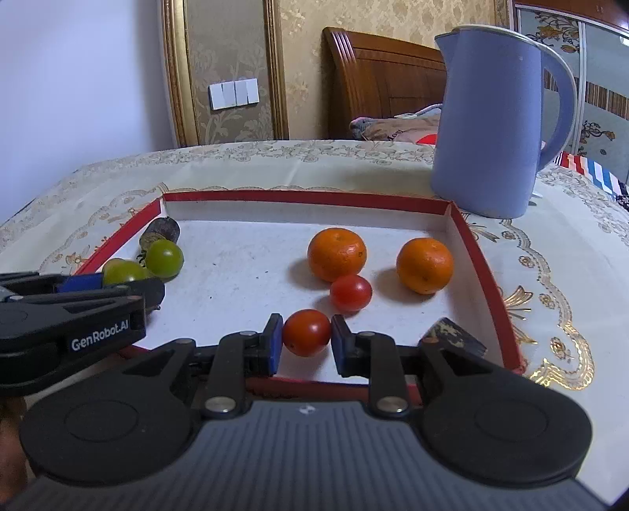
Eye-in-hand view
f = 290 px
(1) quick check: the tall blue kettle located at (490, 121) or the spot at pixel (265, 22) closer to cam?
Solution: the tall blue kettle located at (490, 121)
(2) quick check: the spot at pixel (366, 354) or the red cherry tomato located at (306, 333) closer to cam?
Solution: the spot at pixel (366, 354)
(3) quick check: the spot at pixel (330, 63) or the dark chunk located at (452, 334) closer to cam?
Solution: the dark chunk located at (452, 334)
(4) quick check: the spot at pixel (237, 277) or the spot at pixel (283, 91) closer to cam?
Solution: the spot at pixel (237, 277)
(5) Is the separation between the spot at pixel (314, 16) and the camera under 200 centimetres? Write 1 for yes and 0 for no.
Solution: 1
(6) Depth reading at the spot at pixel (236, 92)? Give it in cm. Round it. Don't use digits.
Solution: eighty-eight centimetres
